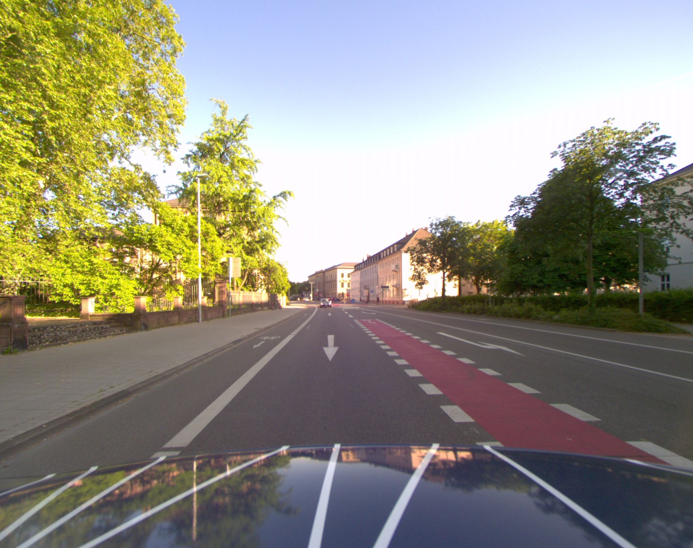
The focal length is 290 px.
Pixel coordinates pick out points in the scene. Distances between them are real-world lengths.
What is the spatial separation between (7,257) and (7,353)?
21.7 m

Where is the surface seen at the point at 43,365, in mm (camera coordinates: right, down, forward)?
(-7036, 2129, 6387)

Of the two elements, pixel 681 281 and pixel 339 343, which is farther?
pixel 681 281

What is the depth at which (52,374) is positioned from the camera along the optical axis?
5807 mm

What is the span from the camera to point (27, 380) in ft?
17.5

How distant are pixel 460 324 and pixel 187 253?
51.6 feet

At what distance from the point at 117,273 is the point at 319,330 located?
437 inches

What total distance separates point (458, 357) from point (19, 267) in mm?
29867

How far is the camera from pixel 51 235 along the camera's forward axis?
27.2m

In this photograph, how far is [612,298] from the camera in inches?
759

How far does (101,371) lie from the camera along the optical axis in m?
6.09

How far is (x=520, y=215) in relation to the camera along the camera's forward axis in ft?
59.6

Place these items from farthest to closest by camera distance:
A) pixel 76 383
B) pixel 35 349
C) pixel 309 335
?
pixel 309 335
pixel 35 349
pixel 76 383

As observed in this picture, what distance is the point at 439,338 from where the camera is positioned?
10.9 metres

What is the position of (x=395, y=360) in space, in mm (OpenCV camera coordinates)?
(1254, 2241, 7414)

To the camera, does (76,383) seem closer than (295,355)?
Yes

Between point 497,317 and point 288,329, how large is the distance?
1588cm

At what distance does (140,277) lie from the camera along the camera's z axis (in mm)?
18842

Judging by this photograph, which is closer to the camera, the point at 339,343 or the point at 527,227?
the point at 339,343

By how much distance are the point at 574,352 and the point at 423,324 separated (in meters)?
8.02

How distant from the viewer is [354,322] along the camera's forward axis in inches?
728

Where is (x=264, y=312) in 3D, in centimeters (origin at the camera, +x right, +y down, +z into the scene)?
(-830, 397, 2899)

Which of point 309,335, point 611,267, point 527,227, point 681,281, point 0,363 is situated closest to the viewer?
point 0,363
